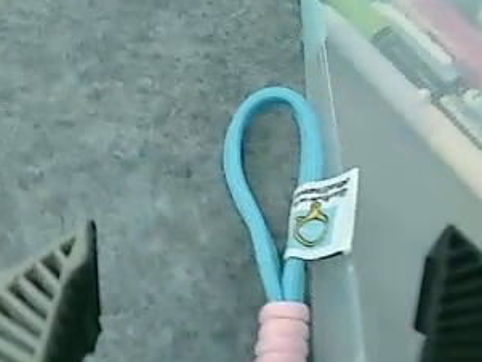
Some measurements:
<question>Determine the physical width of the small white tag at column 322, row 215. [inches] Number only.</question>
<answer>1</answer>
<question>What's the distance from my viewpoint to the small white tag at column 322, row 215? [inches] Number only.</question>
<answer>9</answer>
